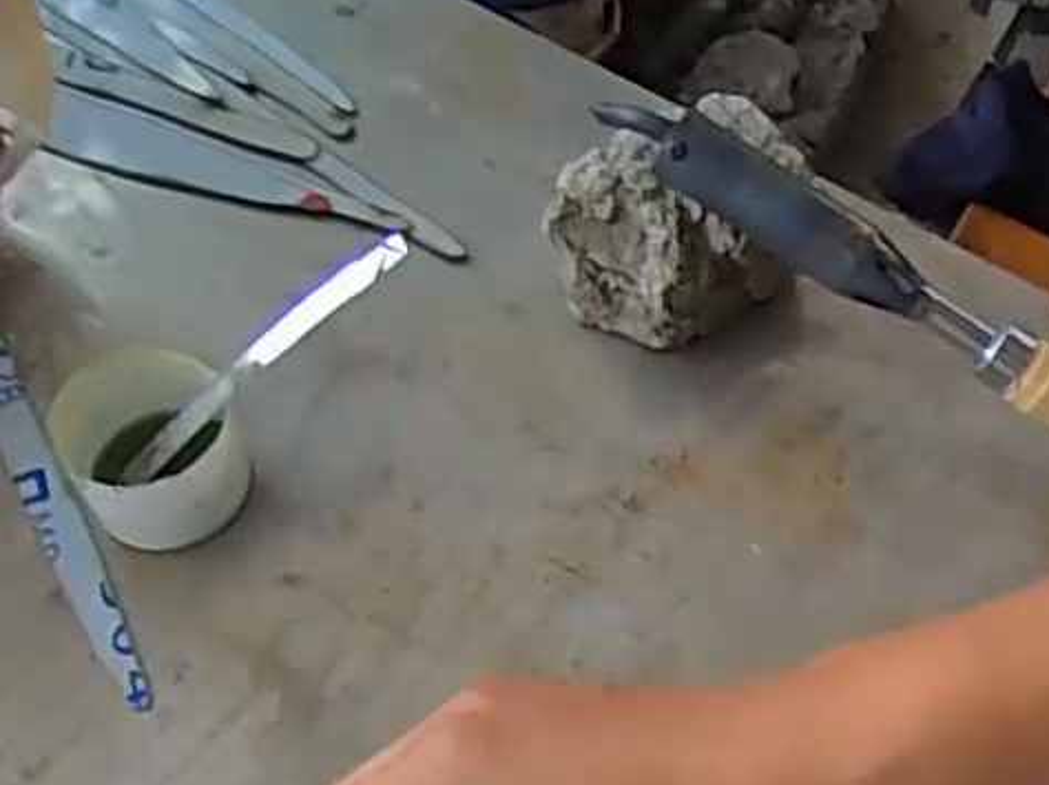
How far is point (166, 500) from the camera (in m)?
0.485
